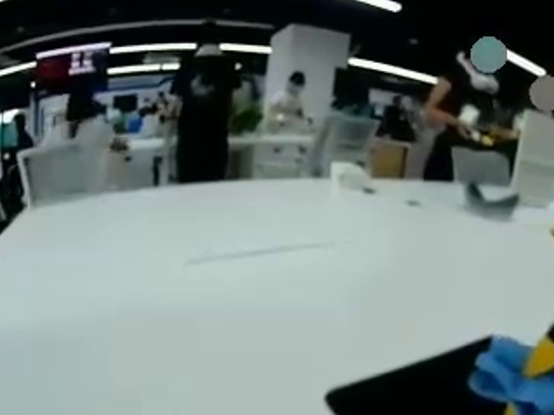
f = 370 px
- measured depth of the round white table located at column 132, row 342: 343 mm.
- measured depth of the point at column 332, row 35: 5194 mm.
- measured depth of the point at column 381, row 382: 276 mm.
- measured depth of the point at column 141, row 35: 4782 mm.
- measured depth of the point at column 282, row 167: 3012 mm.
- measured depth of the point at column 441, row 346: 333 mm.
